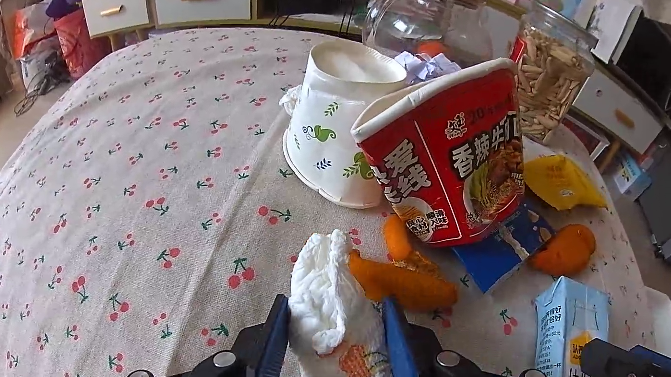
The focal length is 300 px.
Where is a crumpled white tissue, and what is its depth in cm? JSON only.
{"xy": [338, 346], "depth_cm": 10.0}
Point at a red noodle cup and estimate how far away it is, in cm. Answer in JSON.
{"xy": [448, 162], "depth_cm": 12.3}
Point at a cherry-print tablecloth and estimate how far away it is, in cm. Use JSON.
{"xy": [126, 201], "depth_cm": 16.4}
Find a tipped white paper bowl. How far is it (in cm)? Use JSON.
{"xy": [333, 139], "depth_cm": 15.1}
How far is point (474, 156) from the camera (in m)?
0.123
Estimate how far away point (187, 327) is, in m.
0.128
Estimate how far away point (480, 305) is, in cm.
15.8
